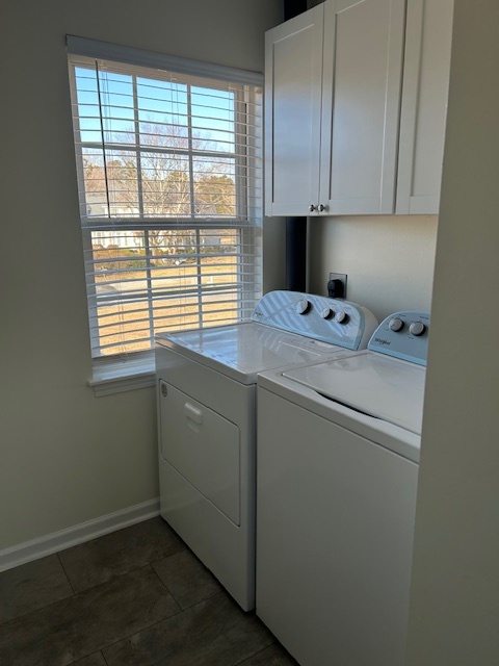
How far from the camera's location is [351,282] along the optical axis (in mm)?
2352

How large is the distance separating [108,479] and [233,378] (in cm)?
101

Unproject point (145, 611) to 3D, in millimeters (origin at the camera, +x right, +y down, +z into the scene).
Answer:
(-399, 1062, 1852)

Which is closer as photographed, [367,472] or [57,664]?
[367,472]

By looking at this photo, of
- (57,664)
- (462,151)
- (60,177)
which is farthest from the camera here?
(60,177)

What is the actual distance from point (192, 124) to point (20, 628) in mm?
2178

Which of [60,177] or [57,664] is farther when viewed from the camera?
[60,177]

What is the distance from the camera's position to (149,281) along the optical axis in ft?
7.53

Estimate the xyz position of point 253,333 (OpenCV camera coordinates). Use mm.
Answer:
(16, 2, 2191)

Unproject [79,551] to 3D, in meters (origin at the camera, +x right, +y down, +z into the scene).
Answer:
(-0.77, 0.98, 2.18)

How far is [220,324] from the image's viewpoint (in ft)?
8.39

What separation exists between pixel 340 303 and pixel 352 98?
30.6 inches

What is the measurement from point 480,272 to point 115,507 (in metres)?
2.12

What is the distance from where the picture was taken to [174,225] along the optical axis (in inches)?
90.9

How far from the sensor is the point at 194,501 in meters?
2.05

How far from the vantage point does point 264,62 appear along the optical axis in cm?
233

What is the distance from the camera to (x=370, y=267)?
2.24m

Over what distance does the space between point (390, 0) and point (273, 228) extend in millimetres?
1184

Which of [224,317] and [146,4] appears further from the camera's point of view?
[224,317]

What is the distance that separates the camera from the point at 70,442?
2.16 m

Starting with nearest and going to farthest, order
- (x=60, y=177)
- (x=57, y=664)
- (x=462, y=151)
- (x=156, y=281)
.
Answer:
1. (x=462, y=151)
2. (x=57, y=664)
3. (x=60, y=177)
4. (x=156, y=281)

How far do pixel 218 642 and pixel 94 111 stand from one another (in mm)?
2095

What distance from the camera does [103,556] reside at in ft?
7.06
